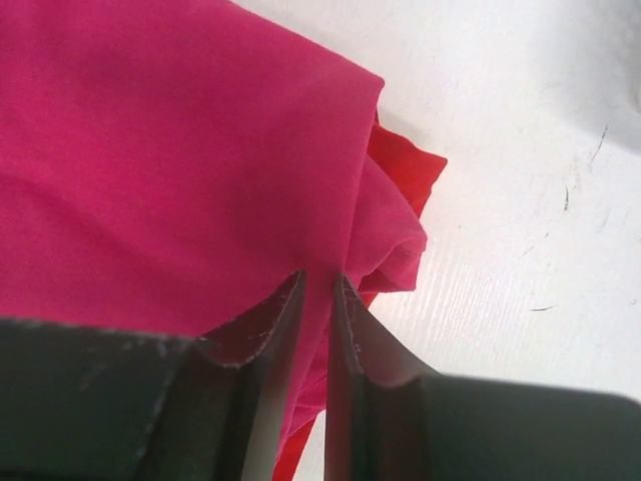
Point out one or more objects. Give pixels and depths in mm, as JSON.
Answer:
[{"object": "magenta t-shirt", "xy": [149, 150], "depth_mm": 173}]

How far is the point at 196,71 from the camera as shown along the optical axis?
6.58 inches

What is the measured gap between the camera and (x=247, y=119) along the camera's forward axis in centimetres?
17.2

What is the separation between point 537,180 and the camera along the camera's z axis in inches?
8.79

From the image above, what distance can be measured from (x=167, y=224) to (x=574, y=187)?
0.229 m

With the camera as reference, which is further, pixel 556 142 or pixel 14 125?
pixel 556 142

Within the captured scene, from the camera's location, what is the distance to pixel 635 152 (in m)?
0.233

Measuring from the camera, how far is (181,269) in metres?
0.180

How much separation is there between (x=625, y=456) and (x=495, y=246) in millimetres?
205

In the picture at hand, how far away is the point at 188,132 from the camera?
0.173 metres

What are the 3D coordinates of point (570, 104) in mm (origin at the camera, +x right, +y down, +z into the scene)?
(145, -88, 222)

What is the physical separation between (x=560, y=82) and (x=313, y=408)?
22.6 centimetres

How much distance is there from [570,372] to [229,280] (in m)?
0.213

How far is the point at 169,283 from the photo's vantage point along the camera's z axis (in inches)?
7.06

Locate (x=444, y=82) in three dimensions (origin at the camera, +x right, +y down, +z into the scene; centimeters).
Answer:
(6.6, -9.4, 21.0)

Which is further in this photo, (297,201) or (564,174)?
(564,174)

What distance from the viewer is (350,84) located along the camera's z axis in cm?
16.2
